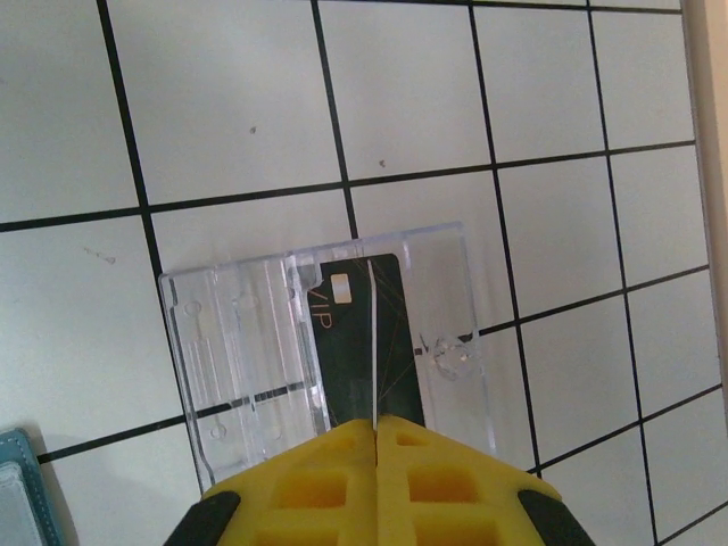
Prompt: Farther one, the point at x=232, y=191 or the point at x=597, y=203?
Response: the point at x=597, y=203

Prompt: Depth of the point at x=587, y=75 from the viewer?
Response: 307 mm

Prompt: quick q: the point at x=378, y=224 under 150 mm from the cam? True or false?
Response: false

Prompt: Tell me how far into the scene the point at x=305, y=79 sits, measured from the camera.
Response: 233 mm

